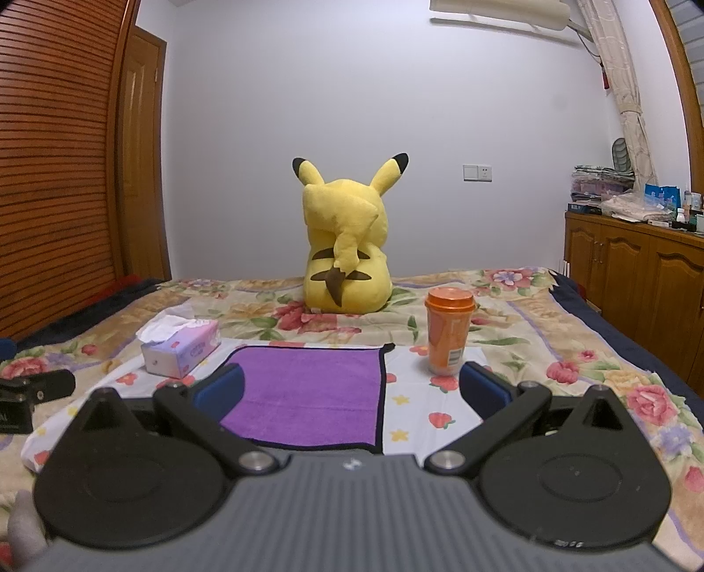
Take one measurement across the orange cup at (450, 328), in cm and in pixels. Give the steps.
True span ~ 14.4 cm
Edge pixels: (450, 287), (450, 375)
Span in the image = 375 - 287 = 88 px
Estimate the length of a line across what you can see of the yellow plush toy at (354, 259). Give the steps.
True span ~ 35.5 cm
Edge pixels: (351, 180), (357, 313)
Span in the image = sqrt((357 - 351)**2 + (313 - 180)**2) = 133 px
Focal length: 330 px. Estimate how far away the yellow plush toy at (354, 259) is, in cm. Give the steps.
Depth = focal length * true span / span in the image = 330 * 35.5 / 133 = 88.1 cm
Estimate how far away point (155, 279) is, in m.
1.081
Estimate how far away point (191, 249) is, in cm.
193.4
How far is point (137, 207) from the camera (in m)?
1.602
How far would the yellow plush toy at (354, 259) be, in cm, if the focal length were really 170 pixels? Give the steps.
Depth = focal length * true span / span in the image = 170 * 35.5 / 133 = 45.4 cm
